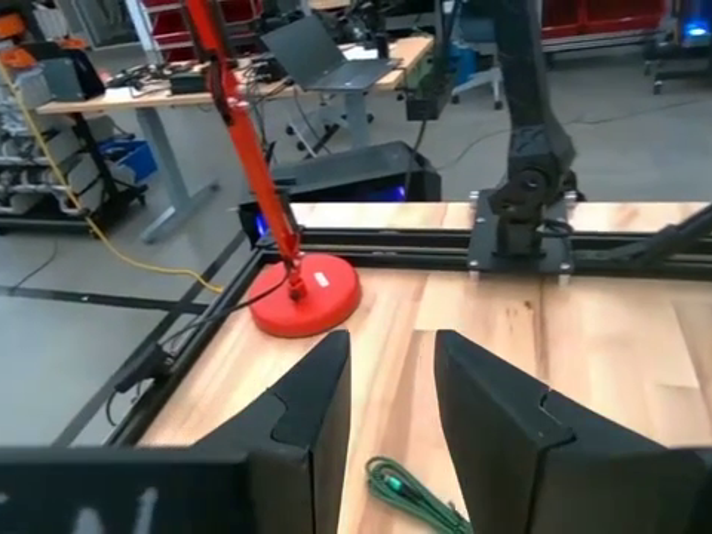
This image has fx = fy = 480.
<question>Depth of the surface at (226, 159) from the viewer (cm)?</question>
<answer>364.4 cm</answer>
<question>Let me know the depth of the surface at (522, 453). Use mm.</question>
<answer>64 mm</answer>
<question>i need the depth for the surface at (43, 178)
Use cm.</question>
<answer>270.3 cm</answer>
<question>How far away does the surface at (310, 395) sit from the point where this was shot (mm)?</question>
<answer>73 mm</answer>
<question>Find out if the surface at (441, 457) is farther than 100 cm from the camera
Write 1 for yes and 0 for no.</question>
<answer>0</answer>
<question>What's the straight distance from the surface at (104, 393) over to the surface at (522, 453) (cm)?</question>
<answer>203.5 cm</answer>
